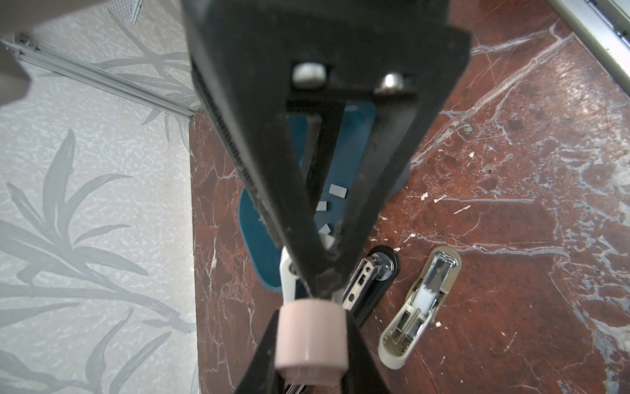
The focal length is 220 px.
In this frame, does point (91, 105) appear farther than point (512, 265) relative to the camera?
Yes

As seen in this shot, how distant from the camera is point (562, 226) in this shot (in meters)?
0.171

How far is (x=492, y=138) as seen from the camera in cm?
20.5

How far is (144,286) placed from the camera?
1.673 ft

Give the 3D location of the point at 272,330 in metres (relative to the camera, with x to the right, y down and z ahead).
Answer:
(-0.015, 0.045, 0.079)

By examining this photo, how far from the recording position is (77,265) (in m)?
0.446

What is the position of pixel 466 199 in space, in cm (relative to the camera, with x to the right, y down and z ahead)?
(14.6, 0.3, 21.2)

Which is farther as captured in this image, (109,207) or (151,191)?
(151,191)

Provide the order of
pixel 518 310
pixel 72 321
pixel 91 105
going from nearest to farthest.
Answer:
pixel 518 310
pixel 72 321
pixel 91 105

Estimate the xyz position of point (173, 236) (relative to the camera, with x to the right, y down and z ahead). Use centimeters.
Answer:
(-37.8, 10.1, 59.2)

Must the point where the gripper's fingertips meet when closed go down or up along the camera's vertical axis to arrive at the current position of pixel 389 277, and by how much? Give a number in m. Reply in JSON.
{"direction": "down", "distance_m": 0.033}

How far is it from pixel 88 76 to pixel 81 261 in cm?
43.1

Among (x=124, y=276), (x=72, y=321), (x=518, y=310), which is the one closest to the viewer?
(x=518, y=310)

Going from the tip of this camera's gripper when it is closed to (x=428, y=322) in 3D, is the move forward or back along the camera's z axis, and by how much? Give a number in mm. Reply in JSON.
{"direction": "forward", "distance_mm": 104}

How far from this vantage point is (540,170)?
0.182 metres

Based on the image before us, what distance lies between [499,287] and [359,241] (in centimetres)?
19.2

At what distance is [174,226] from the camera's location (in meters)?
0.603

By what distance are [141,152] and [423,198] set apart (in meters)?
0.712

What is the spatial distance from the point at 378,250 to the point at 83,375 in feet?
1.870

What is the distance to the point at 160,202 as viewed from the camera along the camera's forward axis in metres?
0.600

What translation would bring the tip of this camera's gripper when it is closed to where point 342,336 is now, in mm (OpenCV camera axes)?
(9, -12, -28)

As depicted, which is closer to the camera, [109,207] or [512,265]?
[512,265]

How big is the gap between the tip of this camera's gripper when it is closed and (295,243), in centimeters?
4.8

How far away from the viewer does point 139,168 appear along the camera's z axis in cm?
59.4

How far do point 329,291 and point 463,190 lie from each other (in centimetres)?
19.8

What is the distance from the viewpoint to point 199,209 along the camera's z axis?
0.578m

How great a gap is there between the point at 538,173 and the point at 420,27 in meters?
0.211
